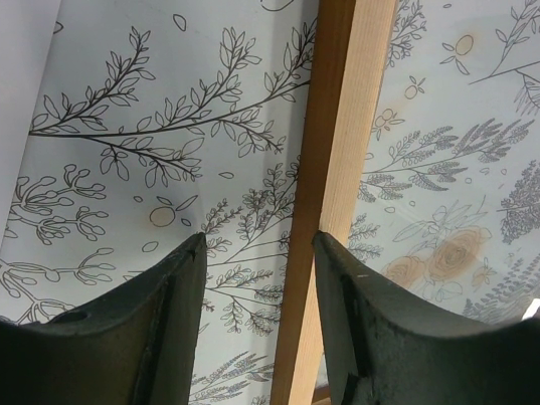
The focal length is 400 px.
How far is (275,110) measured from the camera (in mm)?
138

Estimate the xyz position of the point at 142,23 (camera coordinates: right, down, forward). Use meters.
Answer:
(-0.036, -0.050, 0.107)

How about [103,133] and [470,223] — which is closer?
[103,133]

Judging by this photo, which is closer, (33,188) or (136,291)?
(136,291)

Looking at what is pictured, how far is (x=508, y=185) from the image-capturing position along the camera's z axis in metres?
0.22

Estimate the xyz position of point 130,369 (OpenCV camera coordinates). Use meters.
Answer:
(-0.023, 0.028, 0.066)

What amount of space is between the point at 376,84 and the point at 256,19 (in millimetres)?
43

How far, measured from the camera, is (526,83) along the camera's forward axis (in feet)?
0.59

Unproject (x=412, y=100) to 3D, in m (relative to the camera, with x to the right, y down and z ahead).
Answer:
(0.058, -0.041, 0.159)

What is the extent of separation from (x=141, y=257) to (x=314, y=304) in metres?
0.07

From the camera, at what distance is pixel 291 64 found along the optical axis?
0.430 ft

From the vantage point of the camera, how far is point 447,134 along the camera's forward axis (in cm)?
17.8

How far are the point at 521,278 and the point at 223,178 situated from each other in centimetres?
25.2

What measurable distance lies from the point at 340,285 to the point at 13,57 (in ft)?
0.34

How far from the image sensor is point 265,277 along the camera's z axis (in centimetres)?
18.2

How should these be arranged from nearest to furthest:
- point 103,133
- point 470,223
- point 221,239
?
point 103,133, point 221,239, point 470,223

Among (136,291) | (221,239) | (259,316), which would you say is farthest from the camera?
(259,316)

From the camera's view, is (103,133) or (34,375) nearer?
(34,375)

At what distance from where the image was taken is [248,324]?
0.19m

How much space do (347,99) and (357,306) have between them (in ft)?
0.22

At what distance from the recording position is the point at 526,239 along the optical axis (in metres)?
0.26

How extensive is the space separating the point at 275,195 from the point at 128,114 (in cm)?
6.5

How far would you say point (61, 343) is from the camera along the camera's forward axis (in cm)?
4.4
